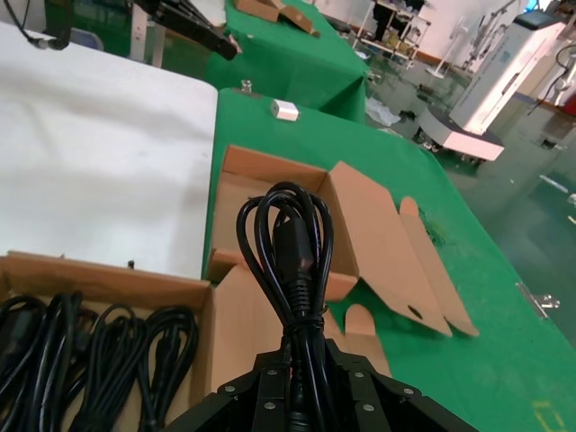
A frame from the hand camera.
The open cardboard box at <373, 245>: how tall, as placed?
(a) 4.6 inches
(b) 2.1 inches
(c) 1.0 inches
(b)
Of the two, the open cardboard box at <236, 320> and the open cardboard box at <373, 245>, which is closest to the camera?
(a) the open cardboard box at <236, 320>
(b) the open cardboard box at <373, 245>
(a)
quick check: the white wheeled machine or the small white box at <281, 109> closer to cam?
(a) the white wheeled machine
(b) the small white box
(b)
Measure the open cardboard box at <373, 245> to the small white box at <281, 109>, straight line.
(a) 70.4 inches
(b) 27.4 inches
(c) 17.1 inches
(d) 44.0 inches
(c)
